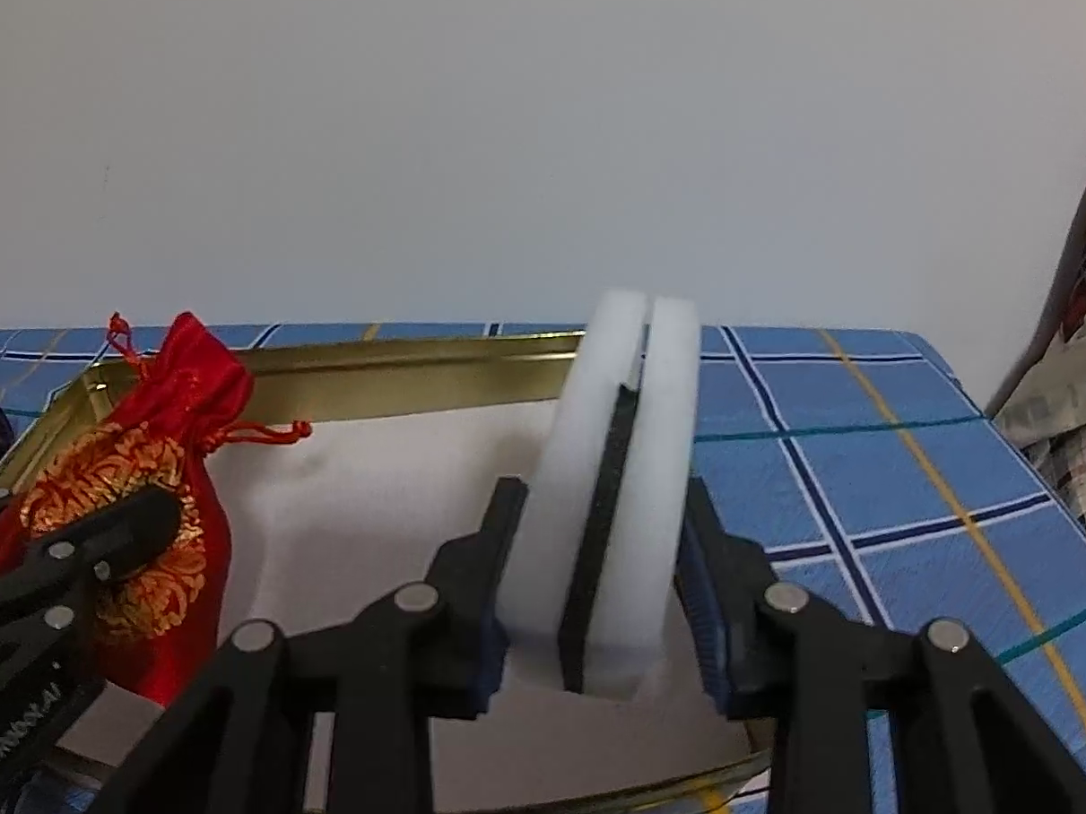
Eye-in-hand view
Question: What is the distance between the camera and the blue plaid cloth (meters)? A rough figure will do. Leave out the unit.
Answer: 0.27

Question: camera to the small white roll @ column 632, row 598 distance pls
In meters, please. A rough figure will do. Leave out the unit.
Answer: 0.08

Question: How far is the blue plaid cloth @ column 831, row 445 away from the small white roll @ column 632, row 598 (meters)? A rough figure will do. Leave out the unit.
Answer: 0.22

